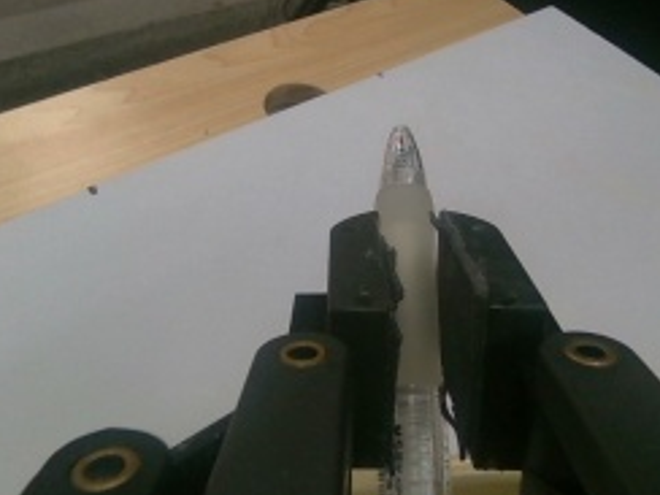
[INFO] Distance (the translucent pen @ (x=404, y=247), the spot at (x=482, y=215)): 9.4 inches
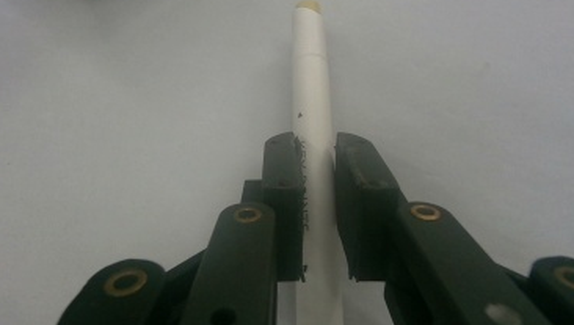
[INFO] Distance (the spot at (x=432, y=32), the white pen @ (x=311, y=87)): 2.9 inches
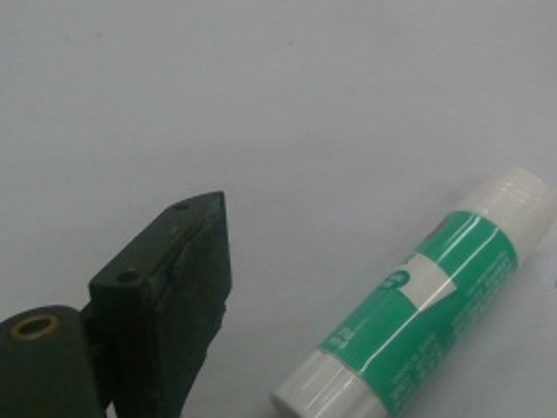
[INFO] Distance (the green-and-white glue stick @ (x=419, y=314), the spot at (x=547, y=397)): 2.0 inches
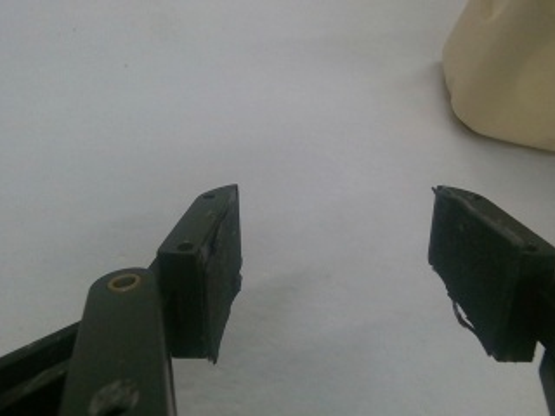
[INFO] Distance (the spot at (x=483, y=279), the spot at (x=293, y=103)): 5.5 inches
